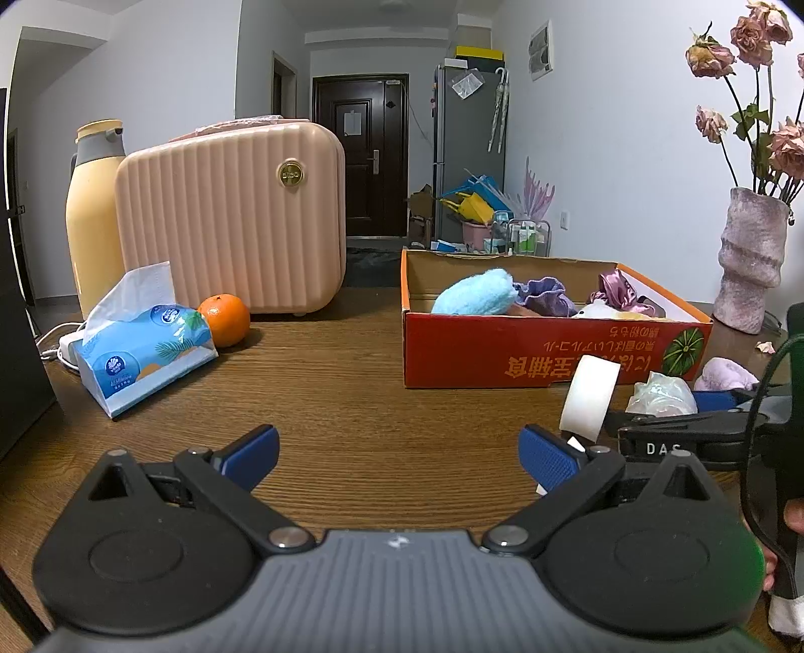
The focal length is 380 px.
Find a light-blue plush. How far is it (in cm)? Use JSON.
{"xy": [490, 293], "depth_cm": 32.4}
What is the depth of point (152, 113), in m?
2.040
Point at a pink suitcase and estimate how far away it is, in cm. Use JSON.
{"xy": [241, 202], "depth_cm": 38.8}
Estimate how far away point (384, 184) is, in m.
4.510
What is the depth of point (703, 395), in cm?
22.7
